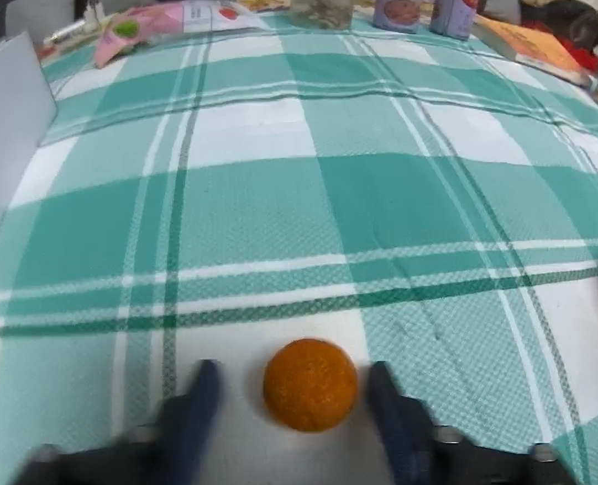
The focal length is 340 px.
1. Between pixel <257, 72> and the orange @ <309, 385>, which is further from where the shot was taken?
pixel <257, 72>
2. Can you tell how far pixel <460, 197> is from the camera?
approx. 18.4 cm
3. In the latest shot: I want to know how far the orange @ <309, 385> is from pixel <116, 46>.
approx. 42.3 cm
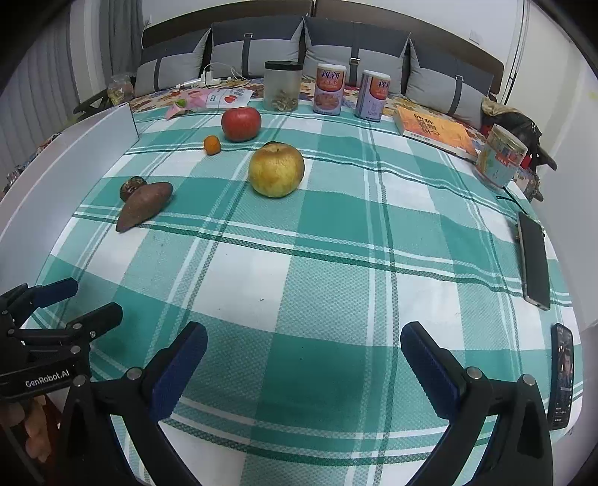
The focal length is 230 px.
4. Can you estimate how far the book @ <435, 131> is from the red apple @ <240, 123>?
approx. 43.2 cm
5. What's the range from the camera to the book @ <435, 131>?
approx. 41.6 cm
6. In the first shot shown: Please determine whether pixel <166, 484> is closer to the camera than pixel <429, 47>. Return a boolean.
true
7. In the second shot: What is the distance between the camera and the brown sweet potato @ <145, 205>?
approx. 21.6 cm
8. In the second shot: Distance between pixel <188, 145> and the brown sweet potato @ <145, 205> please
approx. 18.9 cm
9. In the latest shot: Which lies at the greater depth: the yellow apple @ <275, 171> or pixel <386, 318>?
the yellow apple @ <275, 171>
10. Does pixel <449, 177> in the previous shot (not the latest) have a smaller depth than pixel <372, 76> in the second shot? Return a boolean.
true
